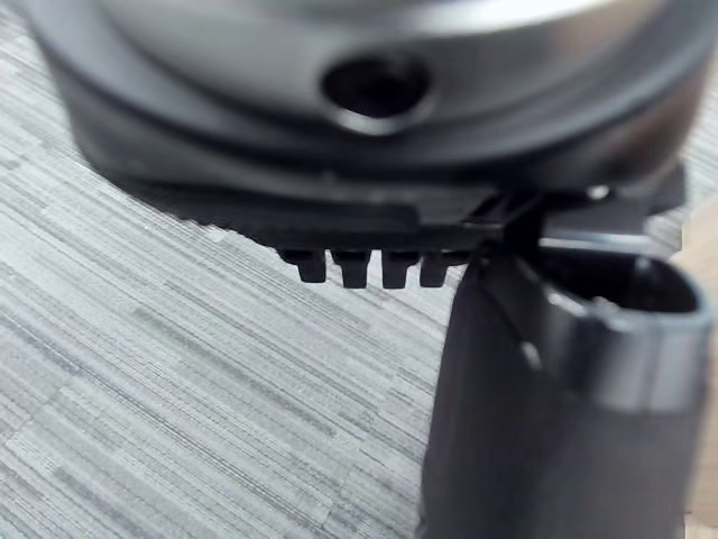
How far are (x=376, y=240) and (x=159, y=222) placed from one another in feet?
2.640

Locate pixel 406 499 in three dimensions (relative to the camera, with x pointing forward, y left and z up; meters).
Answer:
(0.578, -0.056, -0.363)

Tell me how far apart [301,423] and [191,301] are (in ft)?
1.059

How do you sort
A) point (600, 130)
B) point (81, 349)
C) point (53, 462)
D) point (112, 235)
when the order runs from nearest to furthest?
point (600, 130) < point (53, 462) < point (81, 349) < point (112, 235)

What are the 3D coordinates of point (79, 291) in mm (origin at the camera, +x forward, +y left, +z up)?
(626, 556, -4)

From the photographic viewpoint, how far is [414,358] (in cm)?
70.1

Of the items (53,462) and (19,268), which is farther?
(19,268)

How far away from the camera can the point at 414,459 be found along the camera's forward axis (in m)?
0.609

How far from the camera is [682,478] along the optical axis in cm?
5.2

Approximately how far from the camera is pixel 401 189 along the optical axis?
5.3 centimetres

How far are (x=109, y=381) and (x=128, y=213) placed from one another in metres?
0.363

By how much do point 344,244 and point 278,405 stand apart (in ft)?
1.928

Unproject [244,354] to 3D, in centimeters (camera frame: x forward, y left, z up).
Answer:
(63.4, 24.7, -12.4)

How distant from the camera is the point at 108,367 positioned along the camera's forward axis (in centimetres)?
57.8

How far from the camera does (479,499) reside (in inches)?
2.07

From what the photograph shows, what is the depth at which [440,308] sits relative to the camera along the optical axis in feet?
2.530

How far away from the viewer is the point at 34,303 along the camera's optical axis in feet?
1.965

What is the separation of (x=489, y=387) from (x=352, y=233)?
0.136 ft

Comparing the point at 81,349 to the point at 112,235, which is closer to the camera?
the point at 81,349

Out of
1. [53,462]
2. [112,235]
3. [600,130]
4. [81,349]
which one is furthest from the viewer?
[112,235]

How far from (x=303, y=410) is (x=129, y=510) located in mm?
285

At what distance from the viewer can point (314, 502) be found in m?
0.549

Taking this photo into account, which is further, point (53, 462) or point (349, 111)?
point (53, 462)
